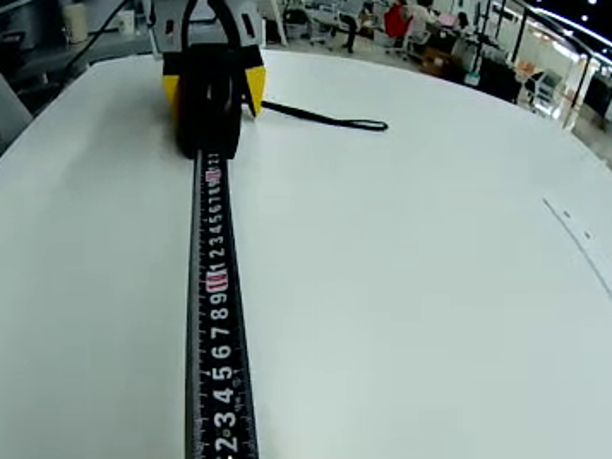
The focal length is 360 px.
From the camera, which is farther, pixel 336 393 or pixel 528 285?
pixel 528 285

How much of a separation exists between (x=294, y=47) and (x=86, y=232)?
4.346 meters

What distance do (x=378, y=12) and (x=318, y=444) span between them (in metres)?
5.804

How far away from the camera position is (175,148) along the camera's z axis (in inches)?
11.23

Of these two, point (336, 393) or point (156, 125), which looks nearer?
point (336, 393)

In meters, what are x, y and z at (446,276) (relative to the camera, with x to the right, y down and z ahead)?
(0.090, 0.026, 0.218)

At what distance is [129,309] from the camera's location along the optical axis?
0.159 metres

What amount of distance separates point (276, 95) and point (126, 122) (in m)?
0.178

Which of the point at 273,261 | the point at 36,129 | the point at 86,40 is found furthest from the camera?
the point at 86,40

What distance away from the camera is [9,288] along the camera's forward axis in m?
0.153

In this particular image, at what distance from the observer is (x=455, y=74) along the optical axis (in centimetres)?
415.4

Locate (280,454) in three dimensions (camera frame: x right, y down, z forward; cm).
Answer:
(-0.7, 8.6, 12.0)

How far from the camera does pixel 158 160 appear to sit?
0.268 m

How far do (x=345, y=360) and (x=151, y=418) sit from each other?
3.56 inches

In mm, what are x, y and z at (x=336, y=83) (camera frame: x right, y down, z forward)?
(52, -213, 496)

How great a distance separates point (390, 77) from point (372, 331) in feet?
1.763

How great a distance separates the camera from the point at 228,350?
13.5 cm

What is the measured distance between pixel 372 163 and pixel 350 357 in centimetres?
19.4

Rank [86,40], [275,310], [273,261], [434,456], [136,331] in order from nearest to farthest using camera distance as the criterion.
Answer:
[434,456] < [136,331] < [275,310] < [273,261] < [86,40]

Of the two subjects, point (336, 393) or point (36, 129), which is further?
point (36, 129)

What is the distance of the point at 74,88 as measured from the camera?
419 mm

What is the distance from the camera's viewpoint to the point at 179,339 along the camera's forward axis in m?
0.152

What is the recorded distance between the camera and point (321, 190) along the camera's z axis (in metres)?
0.263
